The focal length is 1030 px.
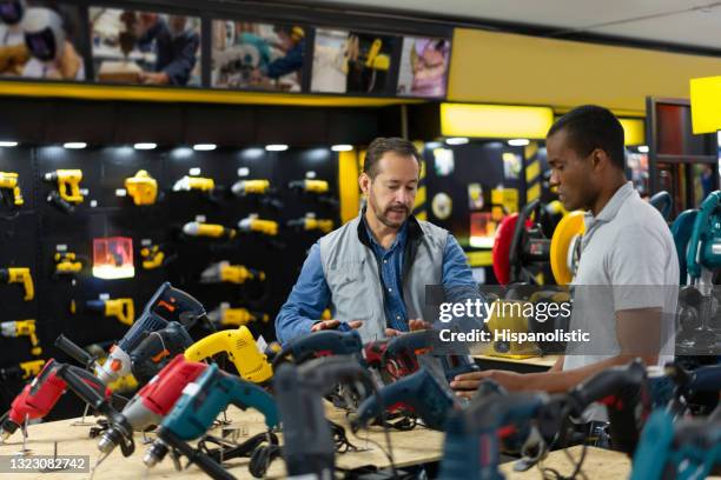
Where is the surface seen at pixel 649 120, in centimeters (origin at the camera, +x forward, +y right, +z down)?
(641, 181, -75)

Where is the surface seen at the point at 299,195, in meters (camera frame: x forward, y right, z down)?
(8.09, -0.48, -0.35)

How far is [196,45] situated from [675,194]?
364 centimetres

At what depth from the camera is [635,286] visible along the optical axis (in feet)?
8.67

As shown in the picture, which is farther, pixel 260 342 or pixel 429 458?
pixel 260 342

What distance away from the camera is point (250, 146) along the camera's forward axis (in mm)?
7793

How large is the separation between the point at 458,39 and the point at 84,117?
3.00m

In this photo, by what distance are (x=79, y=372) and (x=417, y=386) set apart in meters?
1.21

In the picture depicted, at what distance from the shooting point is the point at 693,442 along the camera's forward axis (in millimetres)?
1802

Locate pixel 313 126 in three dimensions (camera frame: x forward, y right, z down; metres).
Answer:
(8.12, -0.37, -0.90)

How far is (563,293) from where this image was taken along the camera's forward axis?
16.8 ft

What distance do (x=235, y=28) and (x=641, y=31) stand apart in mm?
4402

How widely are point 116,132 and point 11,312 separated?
141 cm

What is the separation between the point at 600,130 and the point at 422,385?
0.86 metres

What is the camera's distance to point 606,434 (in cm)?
298

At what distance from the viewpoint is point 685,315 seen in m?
5.11

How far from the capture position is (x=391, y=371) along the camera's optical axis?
3150 mm

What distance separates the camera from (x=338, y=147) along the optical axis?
8.33m

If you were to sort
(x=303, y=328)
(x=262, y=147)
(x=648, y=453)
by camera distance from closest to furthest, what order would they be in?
1. (x=648, y=453)
2. (x=303, y=328)
3. (x=262, y=147)

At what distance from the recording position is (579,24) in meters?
8.86

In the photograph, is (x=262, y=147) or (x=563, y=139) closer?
(x=563, y=139)

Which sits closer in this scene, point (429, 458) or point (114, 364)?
point (429, 458)

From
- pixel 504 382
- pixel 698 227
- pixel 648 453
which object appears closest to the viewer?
pixel 648 453
